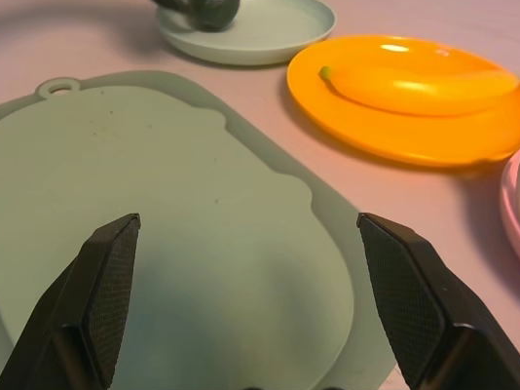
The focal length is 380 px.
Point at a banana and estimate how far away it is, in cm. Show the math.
Location: (385, 88)
Edge pixels: (418, 114), (419, 75)
Apparent span = √((419 − 418)² + (114 − 75)²) = 39 px
True span ≈ 3.1 cm
Distance = focal length × true span / apparent span = 380 × 3.1 / 39 = 30.2 cm
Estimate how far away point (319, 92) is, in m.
0.330
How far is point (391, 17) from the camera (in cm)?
46.7
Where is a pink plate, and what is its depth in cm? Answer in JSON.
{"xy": [508, 202], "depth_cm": 21.8}
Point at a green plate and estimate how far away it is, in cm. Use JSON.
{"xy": [251, 294], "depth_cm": 20.0}
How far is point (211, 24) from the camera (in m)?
0.422
